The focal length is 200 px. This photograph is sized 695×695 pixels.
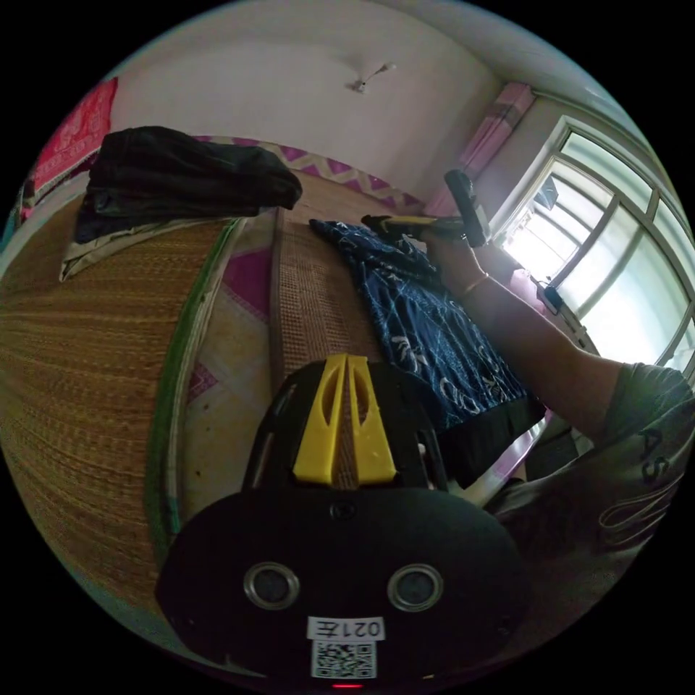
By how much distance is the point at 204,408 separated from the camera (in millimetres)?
174

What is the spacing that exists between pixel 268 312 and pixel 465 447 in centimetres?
35.5

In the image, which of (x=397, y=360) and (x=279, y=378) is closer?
(x=279, y=378)

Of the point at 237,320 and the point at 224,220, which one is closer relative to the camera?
the point at 237,320

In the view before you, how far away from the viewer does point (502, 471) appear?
11.48 inches

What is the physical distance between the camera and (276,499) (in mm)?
48

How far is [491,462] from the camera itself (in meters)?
0.271

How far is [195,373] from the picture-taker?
19.0cm

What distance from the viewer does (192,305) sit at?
20.6 centimetres

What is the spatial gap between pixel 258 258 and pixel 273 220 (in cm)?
21.8

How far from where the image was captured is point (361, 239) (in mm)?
516

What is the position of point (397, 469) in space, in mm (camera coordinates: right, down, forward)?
(16, 40, 62)

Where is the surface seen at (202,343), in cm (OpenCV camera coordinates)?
(-18.3, -1.3, 21.3)

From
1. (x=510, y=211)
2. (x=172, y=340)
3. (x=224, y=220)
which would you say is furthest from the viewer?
(x=510, y=211)

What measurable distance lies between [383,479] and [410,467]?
0.010 meters

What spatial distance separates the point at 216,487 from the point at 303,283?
32.0cm

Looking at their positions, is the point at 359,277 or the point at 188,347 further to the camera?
the point at 359,277

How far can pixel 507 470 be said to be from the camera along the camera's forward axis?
300 mm

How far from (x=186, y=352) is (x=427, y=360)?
0.362 m

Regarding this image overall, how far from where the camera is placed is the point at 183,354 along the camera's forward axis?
173 mm

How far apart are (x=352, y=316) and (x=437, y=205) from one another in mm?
2136

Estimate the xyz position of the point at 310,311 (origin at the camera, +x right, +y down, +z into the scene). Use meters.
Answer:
(-0.062, -0.065, 0.304)

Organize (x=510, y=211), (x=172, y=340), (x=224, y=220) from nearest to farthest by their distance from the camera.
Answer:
(x=172, y=340), (x=224, y=220), (x=510, y=211)
